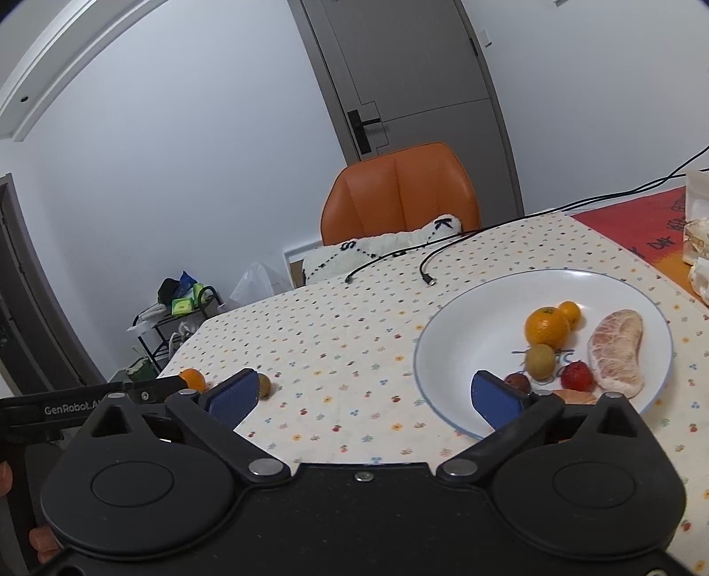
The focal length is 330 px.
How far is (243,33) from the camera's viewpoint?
1280 mm

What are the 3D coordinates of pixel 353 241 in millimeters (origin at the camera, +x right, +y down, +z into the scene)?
(-32, -146, 923)

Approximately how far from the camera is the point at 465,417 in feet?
0.660

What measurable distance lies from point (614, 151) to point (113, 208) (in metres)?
2.596

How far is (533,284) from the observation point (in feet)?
0.964

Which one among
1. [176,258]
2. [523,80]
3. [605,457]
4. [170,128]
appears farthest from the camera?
[176,258]

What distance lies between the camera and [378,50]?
4.440 feet

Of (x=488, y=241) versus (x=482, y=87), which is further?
(x=482, y=87)

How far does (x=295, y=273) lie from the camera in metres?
1.762

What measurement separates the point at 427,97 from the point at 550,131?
66.4cm

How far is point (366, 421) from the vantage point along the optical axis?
0.846 ft

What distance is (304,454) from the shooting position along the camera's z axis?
24.3 centimetres

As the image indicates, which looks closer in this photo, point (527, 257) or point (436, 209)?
point (527, 257)

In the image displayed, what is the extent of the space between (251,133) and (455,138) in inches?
42.28

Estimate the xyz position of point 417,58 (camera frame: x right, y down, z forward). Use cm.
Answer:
(27.0, -120.3, 137.2)

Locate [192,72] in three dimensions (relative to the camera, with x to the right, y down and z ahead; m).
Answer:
(-0.964, -1.237, 1.353)

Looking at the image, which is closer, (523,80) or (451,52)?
(523,80)

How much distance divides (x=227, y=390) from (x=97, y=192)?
2.397 metres

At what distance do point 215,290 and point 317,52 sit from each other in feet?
4.899

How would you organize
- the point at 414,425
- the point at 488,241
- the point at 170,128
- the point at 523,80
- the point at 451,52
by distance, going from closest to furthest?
the point at 414,425
the point at 488,241
the point at 523,80
the point at 451,52
the point at 170,128

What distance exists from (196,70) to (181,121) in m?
0.311

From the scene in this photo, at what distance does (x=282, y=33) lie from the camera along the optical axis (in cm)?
130.0

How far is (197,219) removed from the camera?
5.636 ft
